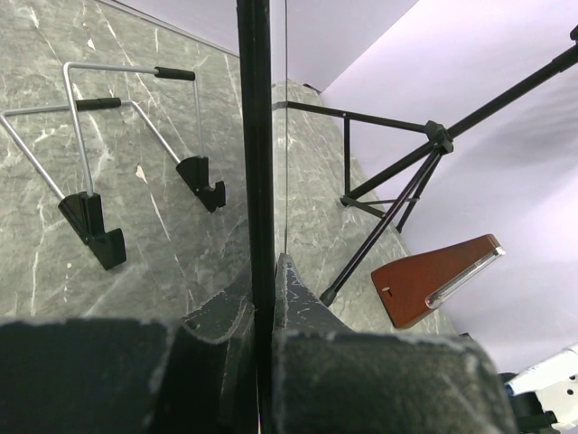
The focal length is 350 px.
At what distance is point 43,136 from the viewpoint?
333 millimetres

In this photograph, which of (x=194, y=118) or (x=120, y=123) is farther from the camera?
(x=194, y=118)

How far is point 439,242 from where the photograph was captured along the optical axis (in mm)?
817

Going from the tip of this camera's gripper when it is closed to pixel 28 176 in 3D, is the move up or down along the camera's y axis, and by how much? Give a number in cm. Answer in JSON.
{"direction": "up", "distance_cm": 5.5}

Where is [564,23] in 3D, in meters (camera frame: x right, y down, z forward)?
(0.518, -0.365, 0.656)

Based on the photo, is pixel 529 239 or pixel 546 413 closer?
pixel 546 413

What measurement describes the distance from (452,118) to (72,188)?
0.753 m

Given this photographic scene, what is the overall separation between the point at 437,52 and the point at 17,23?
2.526 feet

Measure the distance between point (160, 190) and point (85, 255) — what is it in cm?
11.9

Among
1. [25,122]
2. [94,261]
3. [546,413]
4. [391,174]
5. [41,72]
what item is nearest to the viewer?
[94,261]

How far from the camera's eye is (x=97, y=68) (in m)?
0.420

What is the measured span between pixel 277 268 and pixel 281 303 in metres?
0.032

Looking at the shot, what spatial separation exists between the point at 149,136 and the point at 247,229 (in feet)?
0.548

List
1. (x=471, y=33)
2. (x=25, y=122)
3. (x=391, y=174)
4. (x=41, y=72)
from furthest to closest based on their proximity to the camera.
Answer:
(x=471, y=33) → (x=391, y=174) → (x=41, y=72) → (x=25, y=122)

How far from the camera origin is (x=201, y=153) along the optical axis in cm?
41.8

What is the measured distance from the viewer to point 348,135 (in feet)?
2.137

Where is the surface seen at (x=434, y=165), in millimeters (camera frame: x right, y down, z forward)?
(234, -86, 559)

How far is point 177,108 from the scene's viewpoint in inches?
19.50

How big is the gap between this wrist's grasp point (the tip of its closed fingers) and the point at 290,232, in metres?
0.382

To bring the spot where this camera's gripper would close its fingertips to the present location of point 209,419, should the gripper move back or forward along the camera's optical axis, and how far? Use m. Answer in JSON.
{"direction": "back", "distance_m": 0.102}

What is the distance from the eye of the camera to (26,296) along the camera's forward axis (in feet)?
0.850

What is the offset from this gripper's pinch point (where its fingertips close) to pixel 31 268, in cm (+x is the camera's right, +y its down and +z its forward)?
(-19.3, 2.1, 12.1)

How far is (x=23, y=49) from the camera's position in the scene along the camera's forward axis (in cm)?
36.8

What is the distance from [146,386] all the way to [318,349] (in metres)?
0.015

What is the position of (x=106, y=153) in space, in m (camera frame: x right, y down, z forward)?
(-0.193, -0.070, 0.374)

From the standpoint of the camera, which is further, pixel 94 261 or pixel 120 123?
pixel 120 123

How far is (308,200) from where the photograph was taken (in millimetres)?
617
